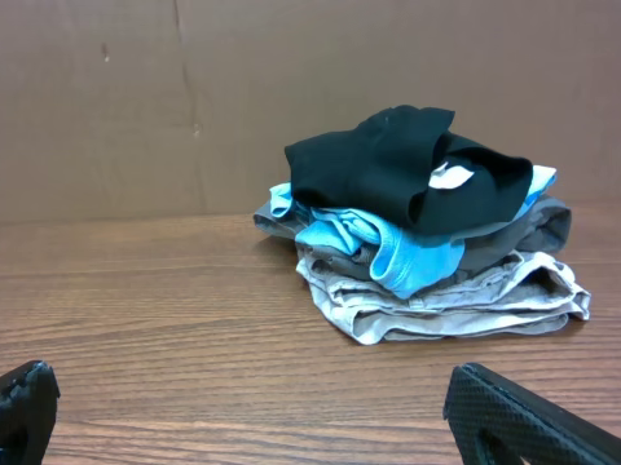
The Euclidean distance from the gripper fingertips to the dark cloth at (362, 168) is 31 cm.
